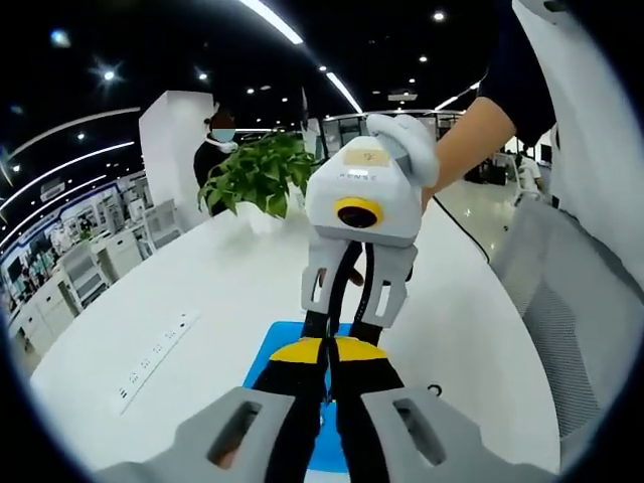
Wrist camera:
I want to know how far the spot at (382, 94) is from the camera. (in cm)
435

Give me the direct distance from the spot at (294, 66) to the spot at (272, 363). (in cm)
420

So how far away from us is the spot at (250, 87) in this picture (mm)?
3097

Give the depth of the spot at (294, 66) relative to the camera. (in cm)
279

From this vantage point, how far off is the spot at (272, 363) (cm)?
8

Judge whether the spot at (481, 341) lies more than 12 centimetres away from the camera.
yep

